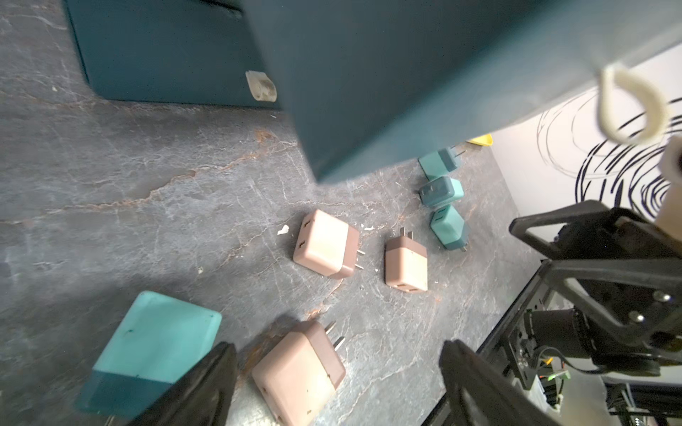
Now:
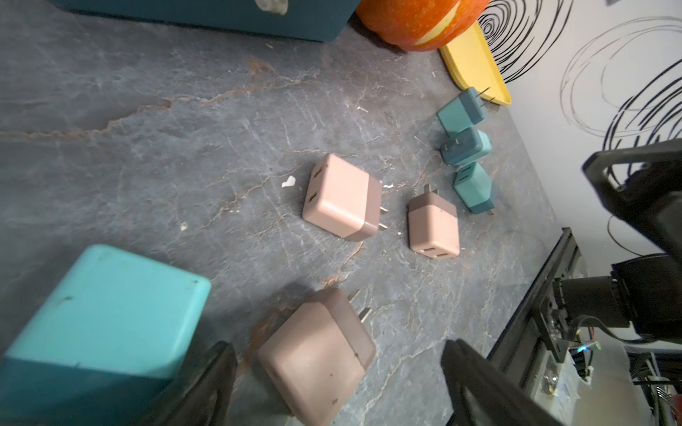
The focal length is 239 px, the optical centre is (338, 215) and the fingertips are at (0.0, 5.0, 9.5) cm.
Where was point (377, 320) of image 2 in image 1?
[351, 346]
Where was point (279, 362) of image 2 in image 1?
[267, 379]
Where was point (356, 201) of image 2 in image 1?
[336, 248]
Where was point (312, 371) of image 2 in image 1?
[293, 386]
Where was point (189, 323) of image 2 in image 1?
[206, 347]
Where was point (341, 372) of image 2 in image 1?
[315, 389]
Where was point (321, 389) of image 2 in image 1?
[299, 402]
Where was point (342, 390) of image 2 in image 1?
[315, 403]
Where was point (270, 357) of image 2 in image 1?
[261, 375]
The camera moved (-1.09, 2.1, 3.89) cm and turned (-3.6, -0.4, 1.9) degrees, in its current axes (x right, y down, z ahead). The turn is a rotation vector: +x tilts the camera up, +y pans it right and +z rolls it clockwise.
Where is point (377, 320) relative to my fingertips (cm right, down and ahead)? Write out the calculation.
Same point in image 1: (351, 346)
Lens distortion: small
With the camera's turn undone = (351, 346) rotated by (3.6, 0.4, -1.9) degrees = (356, 327)
Parallax in x = 356 − 377 = -21 px
Pixels from centre = 356 − 338 = 18 px
Depth = (focal length × move right − pixels from centre × move ahead) / parallax = (239 × (-1.09) − 18 × 3.89) / (-21) = (-260.51 − 70.02) / (-21) = -330.53 / (-21) = 15.7 cm
Right of the camera ≈ 2.5 cm
Down from the camera ≈ 6.5 cm
Offset = (right, down, depth) − fingertips = (2.5, 6.5, 15.7) − (0.0, 5.0, 9.5) = (2.5, 1.5, 6.2) cm
Between the fingers? no
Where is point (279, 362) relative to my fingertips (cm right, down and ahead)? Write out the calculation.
Same point in image 1: (267, 379)
Lens distortion: small
With the camera's turn undone = (267, 379) rotated by (3.6, 0.4, -1.9) degrees = (277, 360)
Parallax in x = 277 − 279 = -2 px, too small to triangulate
Depth ≈ 10.0 cm
Right of the camera ≈ -2.5 cm
Down from the camera ≈ 5.7 cm
Offset = (right, down, depth) − fingertips = (-2.5, 5.7, 10.0) − (0.0, 5.0, 9.5) = (-2.5, 0.7, 0.5) cm
Between the fingers? maybe
